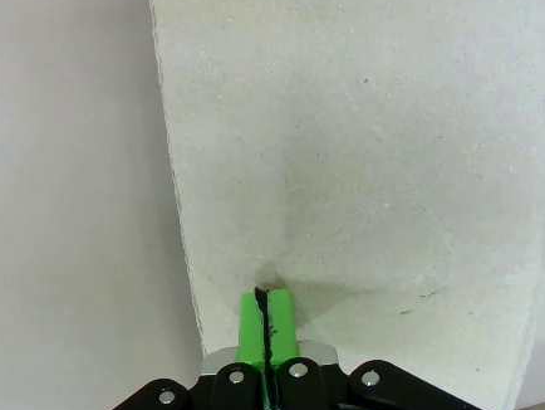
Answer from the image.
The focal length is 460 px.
Could you check which is nearer to the camera, the spot at <350, 218> or the spot at <77, 294>?
A) the spot at <350, 218>
B) the spot at <77, 294>
A) the spot at <350, 218>
The spot at <91, 97> — depth?
A) 42.0 centimetres
B) 19.9 centimetres
C) 28.9 centimetres
B) 19.9 centimetres
Quick one: the spot at <389, 8> or the spot at <340, 315>, which is farther out from the camera?
A) the spot at <340, 315>
B) the spot at <389, 8>
A) the spot at <340, 315>
how much behind the spot at <275, 78> is the spot at <44, 298>
A) 8.3 centimetres
B) 13.1 centimetres
C) 5.2 centimetres
D) 3.3 centimetres
A) 8.3 centimetres
What distance is there between the spot at <275, 78> and the spot at <44, 298>?
A) 30.5 centimetres
B) 17.5 centimetres
B) 17.5 centimetres
